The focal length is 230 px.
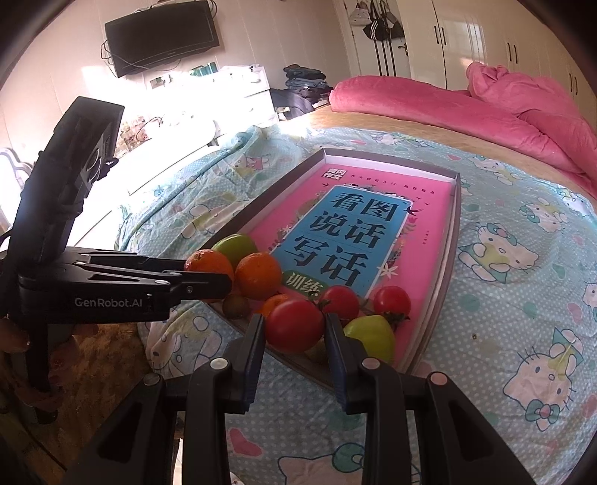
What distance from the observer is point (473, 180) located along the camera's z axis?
11.09 inches

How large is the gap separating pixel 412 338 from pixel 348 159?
0.291 m

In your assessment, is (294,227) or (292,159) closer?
(294,227)

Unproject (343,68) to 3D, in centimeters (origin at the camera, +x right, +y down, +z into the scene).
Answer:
(64.4, -262.9, 224.5)

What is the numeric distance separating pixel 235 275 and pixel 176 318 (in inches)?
3.67

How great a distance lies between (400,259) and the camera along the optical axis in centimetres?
20.1

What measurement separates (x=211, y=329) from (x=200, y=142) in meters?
1.222

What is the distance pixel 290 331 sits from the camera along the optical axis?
0.353 feet

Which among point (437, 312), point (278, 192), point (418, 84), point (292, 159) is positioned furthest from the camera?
point (418, 84)

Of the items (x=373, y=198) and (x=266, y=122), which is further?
(x=266, y=122)

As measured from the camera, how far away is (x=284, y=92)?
141.5cm

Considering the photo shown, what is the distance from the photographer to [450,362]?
134 millimetres

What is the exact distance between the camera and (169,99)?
3.093 feet

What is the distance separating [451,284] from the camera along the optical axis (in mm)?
177

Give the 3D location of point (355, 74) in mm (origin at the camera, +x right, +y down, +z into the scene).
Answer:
(844, -2680, 2388)

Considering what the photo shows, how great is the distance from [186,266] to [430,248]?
0.744 ft

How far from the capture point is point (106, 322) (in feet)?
0.242

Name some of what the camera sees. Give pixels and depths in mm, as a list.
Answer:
- red tomato (295,325): 108 mm
